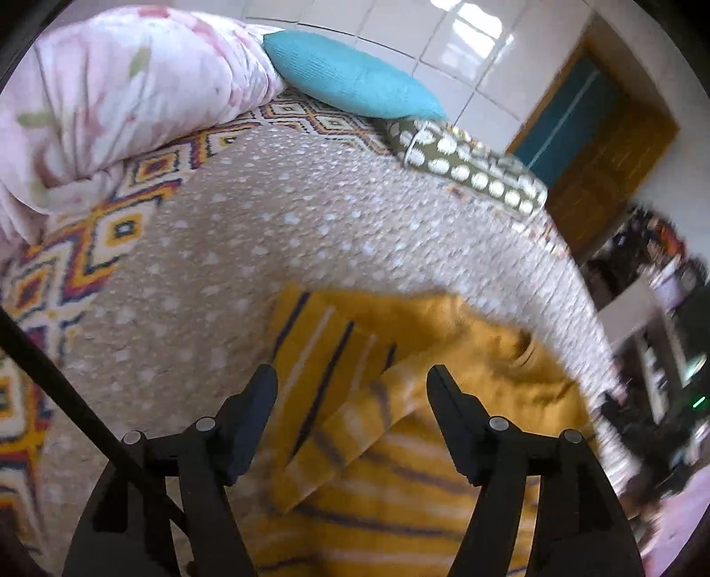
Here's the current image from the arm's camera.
- pixel (x=242, y=175) depth value: 313 mm.
- pixel (x=242, y=203) z distance from camera: 282 mm.
- dist pixel (x=242, y=203) to pixel (x=297, y=271): 113 mm.
